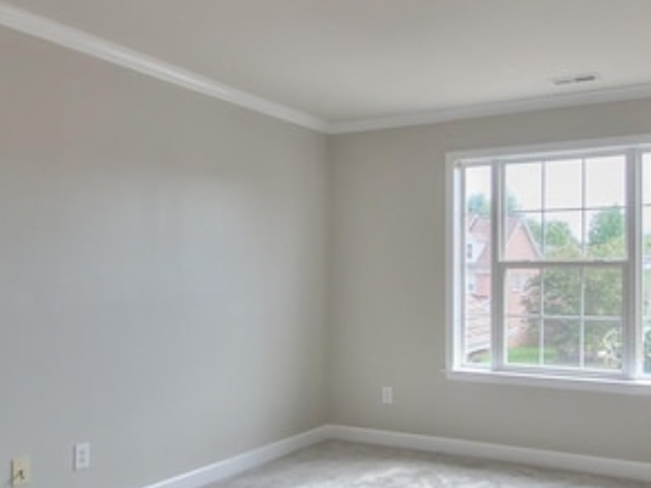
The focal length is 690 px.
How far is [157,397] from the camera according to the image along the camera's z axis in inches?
158

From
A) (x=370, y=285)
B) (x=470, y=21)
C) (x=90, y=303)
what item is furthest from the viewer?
(x=370, y=285)

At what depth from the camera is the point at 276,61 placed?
3862 millimetres

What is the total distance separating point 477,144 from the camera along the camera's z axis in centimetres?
474

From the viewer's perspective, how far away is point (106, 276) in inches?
148

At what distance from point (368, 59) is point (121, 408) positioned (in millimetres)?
2259

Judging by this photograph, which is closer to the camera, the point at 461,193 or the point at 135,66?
the point at 135,66

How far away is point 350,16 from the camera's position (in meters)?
3.14

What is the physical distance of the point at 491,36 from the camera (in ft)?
10.8

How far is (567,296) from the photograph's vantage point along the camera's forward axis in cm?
442

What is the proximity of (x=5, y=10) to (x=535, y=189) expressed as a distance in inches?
125

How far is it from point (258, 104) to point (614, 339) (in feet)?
9.10

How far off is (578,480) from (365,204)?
242cm

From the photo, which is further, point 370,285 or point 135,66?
point 370,285

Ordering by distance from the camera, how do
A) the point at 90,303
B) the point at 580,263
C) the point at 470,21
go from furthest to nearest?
the point at 580,263 > the point at 90,303 > the point at 470,21

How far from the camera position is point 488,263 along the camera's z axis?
4.76 m

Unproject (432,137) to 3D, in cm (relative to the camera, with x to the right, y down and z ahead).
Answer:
(79, -76, 493)

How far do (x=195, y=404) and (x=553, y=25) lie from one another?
2891 mm

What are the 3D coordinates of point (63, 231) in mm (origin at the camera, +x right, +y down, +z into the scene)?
(-1232, -57, 3550)

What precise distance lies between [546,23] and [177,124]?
216 centimetres

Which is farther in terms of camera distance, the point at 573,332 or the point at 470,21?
the point at 573,332

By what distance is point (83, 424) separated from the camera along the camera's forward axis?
3626mm

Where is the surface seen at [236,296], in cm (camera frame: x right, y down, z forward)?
(-54, 34, 455)
